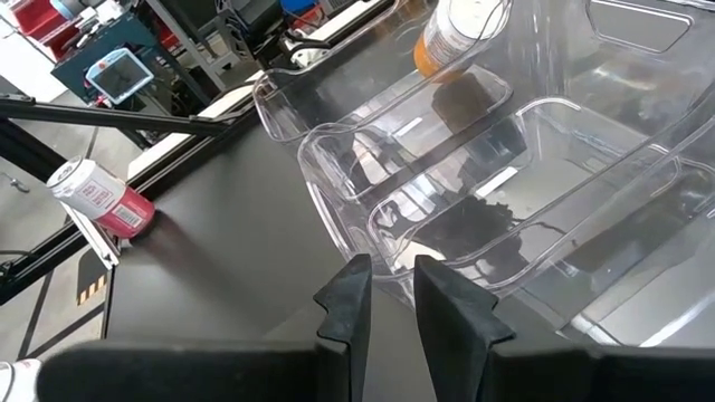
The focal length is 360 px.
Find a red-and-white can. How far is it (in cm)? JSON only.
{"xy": [83, 184], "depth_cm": 45.9}
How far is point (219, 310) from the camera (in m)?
0.37
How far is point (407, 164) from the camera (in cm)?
38.0
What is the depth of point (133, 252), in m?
0.51
